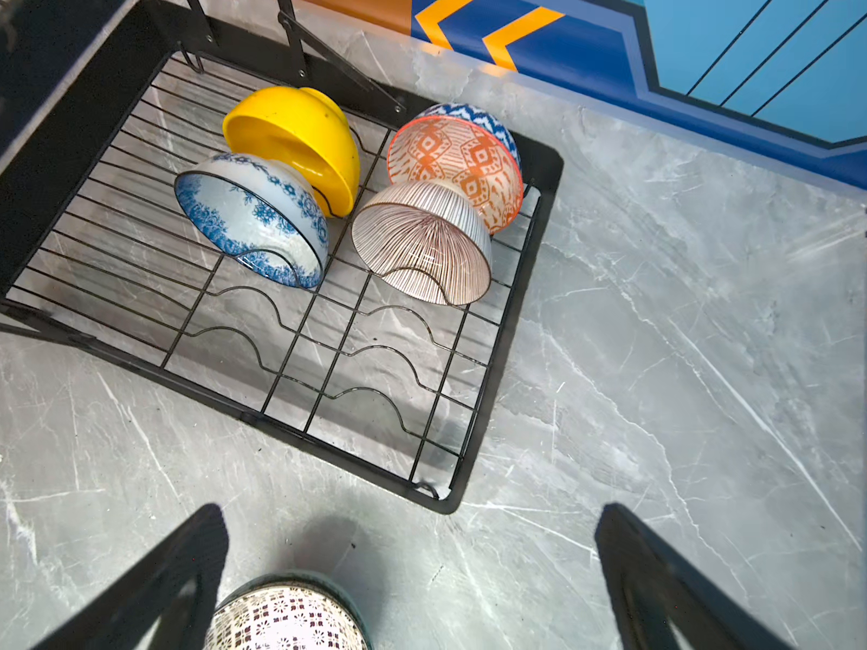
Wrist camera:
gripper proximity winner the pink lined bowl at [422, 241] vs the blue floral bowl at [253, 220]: the pink lined bowl
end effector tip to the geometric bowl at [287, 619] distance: 19.0 cm
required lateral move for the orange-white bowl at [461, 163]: right
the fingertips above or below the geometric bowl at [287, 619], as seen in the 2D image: above
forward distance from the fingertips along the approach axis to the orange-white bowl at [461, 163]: 30.1 cm
